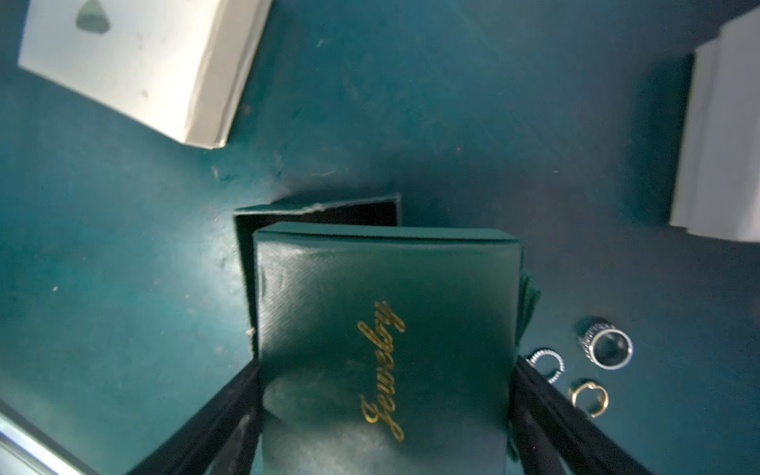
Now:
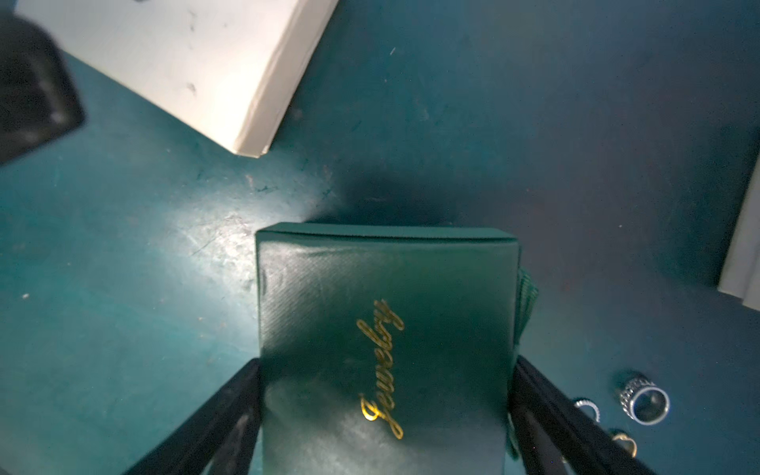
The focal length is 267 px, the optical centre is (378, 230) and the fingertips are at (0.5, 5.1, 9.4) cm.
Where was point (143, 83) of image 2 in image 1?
[111, 96]
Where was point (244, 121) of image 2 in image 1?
[187, 115]
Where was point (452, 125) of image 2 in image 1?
[380, 99]
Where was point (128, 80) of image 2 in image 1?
[98, 96]
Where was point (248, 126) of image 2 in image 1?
[191, 119]
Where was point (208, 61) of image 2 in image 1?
[154, 72]
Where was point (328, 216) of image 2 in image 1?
[283, 195]
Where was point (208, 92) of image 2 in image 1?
[157, 95]
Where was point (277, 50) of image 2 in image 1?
[206, 53]
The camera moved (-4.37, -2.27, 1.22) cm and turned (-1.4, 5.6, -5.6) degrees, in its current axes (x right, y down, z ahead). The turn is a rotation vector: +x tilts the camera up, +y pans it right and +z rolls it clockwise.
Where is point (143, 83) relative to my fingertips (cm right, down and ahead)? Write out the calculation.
Same point in image 1: (111, 96)
Lens distortion: small
With the camera's turn undone = (111, 96) rotated by (1.4, -5.6, 5.6) degrees = (66, 42)
Parallax in x = 66 - 143 = -77 px
Pixels from centre = 66 - 378 = -312 px
Depth = (focal length × move right - pixels from centre × move ahead) / parallax = (267 × (-4.37) - (-312) × 1.22) / (-77) = (-1166.79 - (-380.64)) / (-77) = -786.15 / (-77) = 10.2 cm
Right of the camera ≈ -9.1 cm
Down from the camera ≈ -5.2 cm
Offset = (right, down, depth) - fingertips = (-9.1, -5.2, 10.2) - (0.5, 5.1, 9.4) = (-9.6, -10.3, 0.8) cm
Between the fingers? no
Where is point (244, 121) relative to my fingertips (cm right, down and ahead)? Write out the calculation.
Same point in image 1: (187, 115)
Lens distortion: small
With the camera's turn undone = (187, 115) rotated by (1.4, -5.6, 5.6) degrees = (156, 77)
Parallax in x = 156 - 244 = -88 px
Pixels from centre = 156 - 378 = -222 px
Depth = (focal length × move right - pixels from centre × move ahead) / parallax = (267 × (-4.37) - (-222) × 1.22) / (-88) = (-1166.79 - (-270.84)) / (-88) = -895.95 / (-88) = 10.2 cm
Right of the camera ≈ -5.2 cm
Down from the camera ≈ -3.9 cm
Offset = (right, down, depth) - fingertips = (-5.2, -3.9, 10.2) - (0.5, 5.1, 9.4) = (-5.7, -9.0, 0.8) cm
Between the fingers? no
